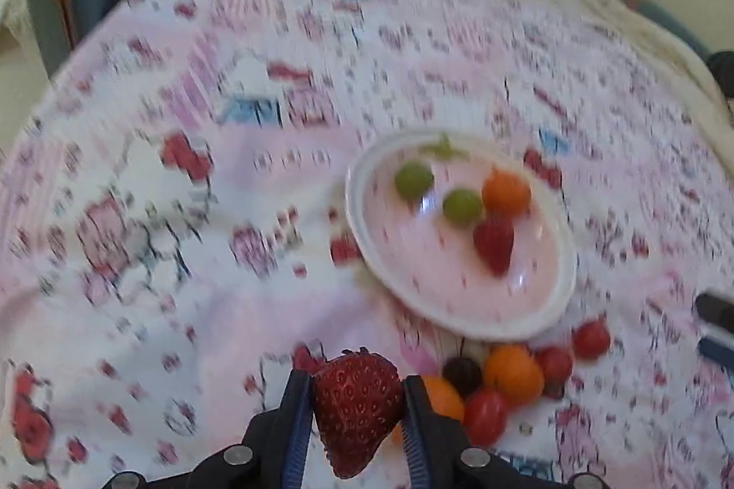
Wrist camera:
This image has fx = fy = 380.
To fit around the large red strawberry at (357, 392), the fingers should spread 2.6 cm.
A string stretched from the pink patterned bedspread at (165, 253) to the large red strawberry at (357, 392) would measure 18.1 cm.
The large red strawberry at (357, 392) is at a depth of 10.4 cm.
